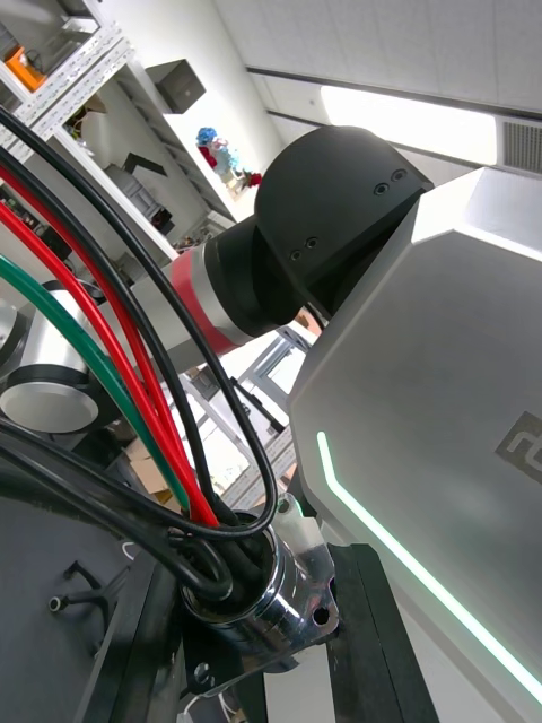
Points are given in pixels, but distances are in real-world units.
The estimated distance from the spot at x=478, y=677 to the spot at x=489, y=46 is 2.24 m.
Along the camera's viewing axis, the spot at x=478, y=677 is 0.13 m out.
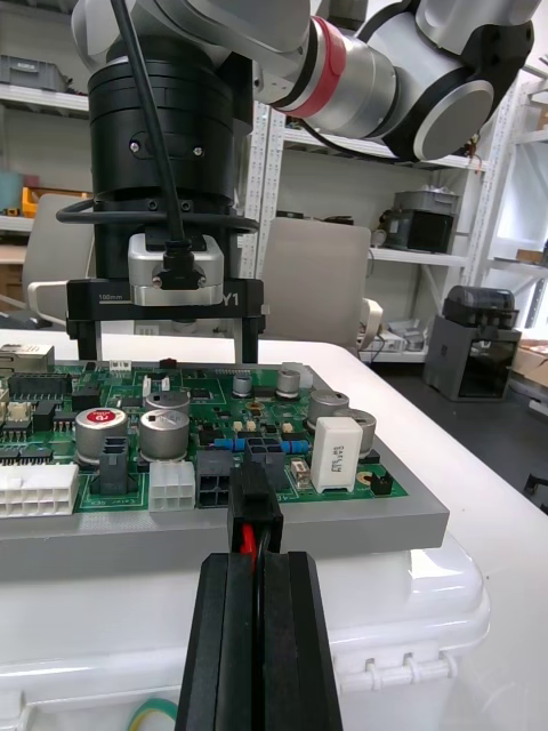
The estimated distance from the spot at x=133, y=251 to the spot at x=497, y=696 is 0.31 m.
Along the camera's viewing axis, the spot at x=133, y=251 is 0.20 m out.
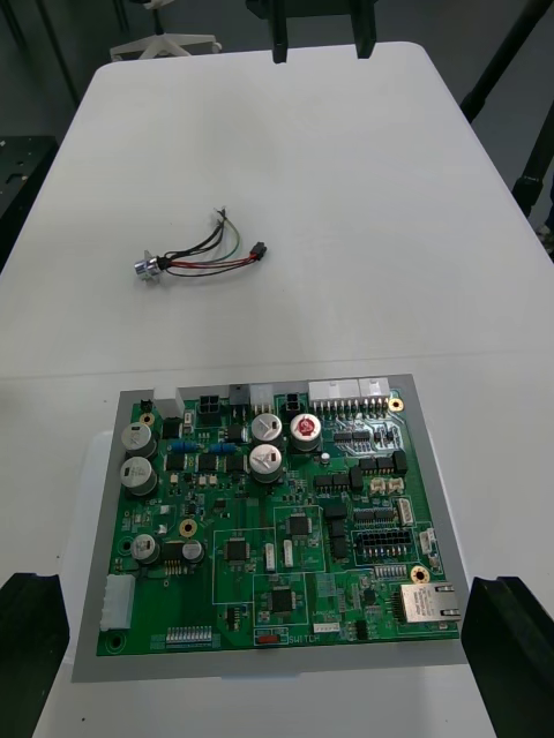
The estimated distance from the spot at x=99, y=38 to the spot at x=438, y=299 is 3.67 m.
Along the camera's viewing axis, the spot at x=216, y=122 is 0.83 m out.
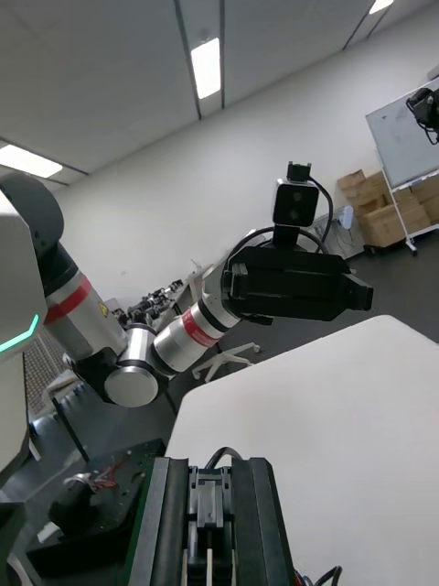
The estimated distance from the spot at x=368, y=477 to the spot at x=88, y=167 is 5.17 m.
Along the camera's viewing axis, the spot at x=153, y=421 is 3.01 m out.
